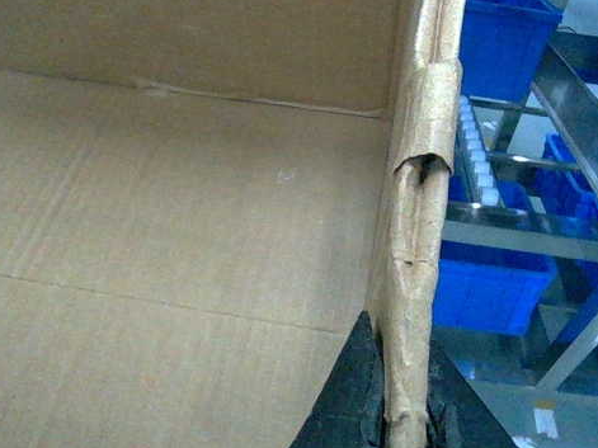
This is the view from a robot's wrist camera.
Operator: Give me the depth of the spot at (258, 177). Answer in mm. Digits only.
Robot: 311
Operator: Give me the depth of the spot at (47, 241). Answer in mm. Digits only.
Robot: 299
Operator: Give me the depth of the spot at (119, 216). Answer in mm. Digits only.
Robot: 305
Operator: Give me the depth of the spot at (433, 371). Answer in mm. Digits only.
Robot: 76
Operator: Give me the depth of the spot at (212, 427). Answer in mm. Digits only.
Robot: 245
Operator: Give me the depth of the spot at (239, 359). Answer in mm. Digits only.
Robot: 259
